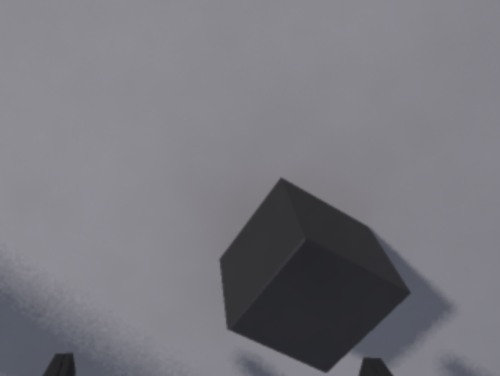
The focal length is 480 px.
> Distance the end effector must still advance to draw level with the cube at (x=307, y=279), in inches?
0.8
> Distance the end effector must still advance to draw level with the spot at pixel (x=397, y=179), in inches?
2.6
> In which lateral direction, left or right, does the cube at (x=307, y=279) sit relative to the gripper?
right
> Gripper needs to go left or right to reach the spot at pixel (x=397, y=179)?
right
